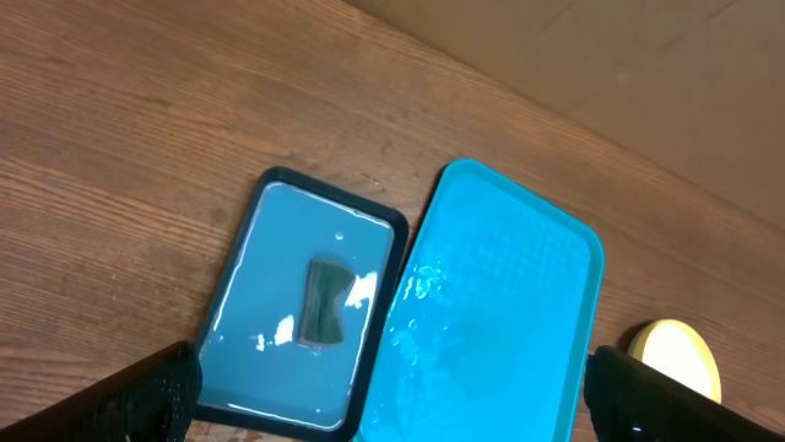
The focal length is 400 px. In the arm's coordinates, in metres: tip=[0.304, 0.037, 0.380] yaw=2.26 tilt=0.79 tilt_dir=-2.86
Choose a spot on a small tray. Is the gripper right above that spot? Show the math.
Small tray: at (285, 386)
Where the gripper would land: (265, 331)
Error right in the image ≈ 0.026 m
Error up in the image ≈ -0.059 m
Image right, in the arm's axes = (cos(yaw), sin(yaw)) = (cos(2.26), sin(2.26)) = (-0.636, 0.772)
Image up, in the arm's axes = (-sin(yaw), cos(yaw)) = (-0.772, -0.636)
Move = error right · image right + error up · image up = 0.026 · (-0.636, 0.772) + (-0.059) · (-0.772, -0.636) = (0.029, 0.058) m
New position = tip + move = (0.304, 0.037) + (0.029, 0.058) = (0.333, 0.095) m
Length of the move = √(0.029² + 0.058²) = 0.065 m
Lined up (within 0.02 m)? 0.065 ≥ 0.02, so no
